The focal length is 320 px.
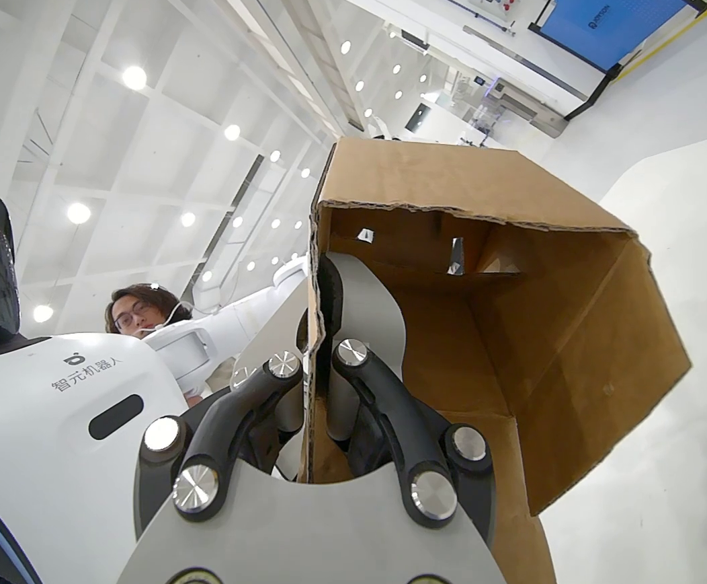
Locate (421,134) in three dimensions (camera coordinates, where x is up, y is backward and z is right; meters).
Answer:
(2.627, -5.333, 1.084)

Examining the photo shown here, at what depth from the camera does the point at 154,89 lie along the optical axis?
2.717 m

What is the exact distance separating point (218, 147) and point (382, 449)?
448.9 cm

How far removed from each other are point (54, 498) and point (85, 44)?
3244 mm

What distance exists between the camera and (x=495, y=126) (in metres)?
4.744

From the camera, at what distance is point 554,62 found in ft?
10.772

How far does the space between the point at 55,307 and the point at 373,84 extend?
5424 millimetres

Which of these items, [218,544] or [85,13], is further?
[85,13]

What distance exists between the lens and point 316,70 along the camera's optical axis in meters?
4.212

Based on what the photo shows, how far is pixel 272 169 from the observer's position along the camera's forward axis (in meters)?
4.885

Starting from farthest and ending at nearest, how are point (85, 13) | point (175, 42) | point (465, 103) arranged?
1. point (465, 103)
2. point (175, 42)
3. point (85, 13)

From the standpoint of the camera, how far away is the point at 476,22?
123.79 inches

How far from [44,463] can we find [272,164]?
5153mm

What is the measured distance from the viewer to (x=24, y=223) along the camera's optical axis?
7.845 ft

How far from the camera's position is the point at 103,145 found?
263.7 cm

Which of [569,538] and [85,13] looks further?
[85,13]

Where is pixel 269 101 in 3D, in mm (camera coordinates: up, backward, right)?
(2539, -4052, -1168)
